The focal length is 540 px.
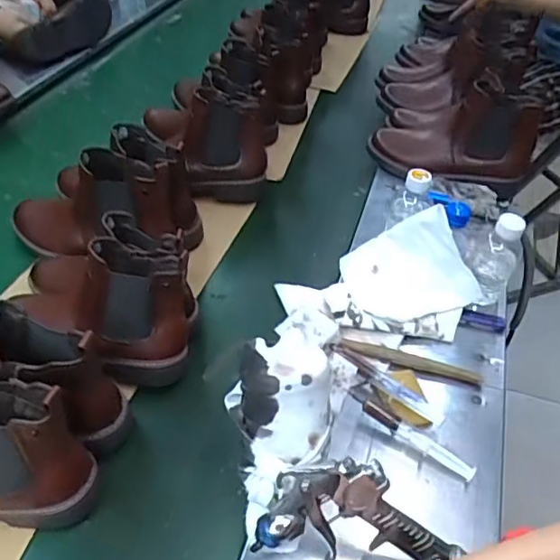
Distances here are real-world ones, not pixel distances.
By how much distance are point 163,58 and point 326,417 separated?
137.0cm

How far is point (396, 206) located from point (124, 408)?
1.547 feet

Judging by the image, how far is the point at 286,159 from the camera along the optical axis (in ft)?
3.287

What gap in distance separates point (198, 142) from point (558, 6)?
91.8cm

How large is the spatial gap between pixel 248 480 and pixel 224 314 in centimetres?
28.4

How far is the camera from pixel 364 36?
1.531 metres

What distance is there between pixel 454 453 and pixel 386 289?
9.85 inches

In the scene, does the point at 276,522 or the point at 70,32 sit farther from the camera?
the point at 70,32

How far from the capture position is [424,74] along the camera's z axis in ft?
3.761

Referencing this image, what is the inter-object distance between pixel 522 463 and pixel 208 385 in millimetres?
1407

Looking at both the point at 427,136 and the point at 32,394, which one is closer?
the point at 32,394

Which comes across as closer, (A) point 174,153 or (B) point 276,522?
(B) point 276,522

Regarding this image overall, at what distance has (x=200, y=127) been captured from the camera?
2.763 feet

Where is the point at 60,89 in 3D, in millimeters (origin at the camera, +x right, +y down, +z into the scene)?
(-490, -424, 1205)

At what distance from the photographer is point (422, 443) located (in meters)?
0.570

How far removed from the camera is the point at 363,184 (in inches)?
38.83

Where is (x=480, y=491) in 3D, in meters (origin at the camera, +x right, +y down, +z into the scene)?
(0.207, 0.219, 0.560)

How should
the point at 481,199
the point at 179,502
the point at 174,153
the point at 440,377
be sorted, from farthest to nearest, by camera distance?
the point at 481,199, the point at 174,153, the point at 440,377, the point at 179,502

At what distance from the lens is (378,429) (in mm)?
603

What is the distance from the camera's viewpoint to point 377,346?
0.674 metres

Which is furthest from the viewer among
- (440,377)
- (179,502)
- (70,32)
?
(70,32)

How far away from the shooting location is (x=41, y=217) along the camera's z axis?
0.811m

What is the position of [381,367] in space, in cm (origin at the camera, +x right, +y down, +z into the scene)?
(12.5, 10.7, 66.6)
